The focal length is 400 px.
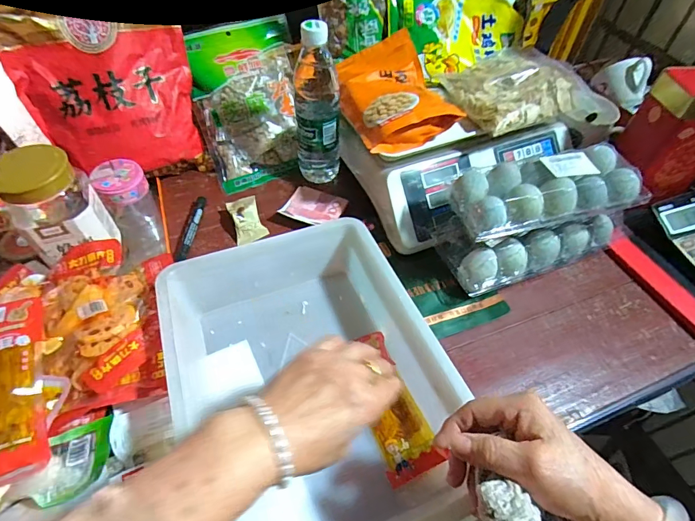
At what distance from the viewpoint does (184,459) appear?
238 mm

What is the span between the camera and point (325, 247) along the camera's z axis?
20.65 inches

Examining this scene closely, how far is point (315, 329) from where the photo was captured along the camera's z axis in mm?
491

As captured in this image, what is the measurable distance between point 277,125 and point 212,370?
41.3 centimetres

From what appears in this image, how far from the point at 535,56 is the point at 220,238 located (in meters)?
0.600

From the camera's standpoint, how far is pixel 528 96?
0.571m

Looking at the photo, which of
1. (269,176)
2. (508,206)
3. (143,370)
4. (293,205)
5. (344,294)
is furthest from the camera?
(269,176)

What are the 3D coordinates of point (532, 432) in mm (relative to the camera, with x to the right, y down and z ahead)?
(124, 116, 272)

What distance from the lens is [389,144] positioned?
1.767 ft

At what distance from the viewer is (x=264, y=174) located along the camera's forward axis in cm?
67.3

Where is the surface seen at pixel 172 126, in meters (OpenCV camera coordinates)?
(-0.271, -0.207, 0.626)

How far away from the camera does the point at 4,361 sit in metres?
0.351

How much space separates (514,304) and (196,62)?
61.2 cm

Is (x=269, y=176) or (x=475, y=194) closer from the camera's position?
(x=475, y=194)

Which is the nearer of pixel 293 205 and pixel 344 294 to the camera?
pixel 344 294

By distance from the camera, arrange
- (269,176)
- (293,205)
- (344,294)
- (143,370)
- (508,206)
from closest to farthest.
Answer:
(143,370), (508,206), (344,294), (293,205), (269,176)

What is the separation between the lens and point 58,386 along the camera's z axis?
373 millimetres

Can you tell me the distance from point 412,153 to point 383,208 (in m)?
0.085

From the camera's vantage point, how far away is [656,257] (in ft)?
1.873

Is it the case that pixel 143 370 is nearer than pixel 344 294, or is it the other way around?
pixel 143 370

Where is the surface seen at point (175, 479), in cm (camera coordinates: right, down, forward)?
(-9.7, 12.3, 22.8)

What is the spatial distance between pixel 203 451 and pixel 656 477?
122.2 cm

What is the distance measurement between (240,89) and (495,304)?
1.672ft
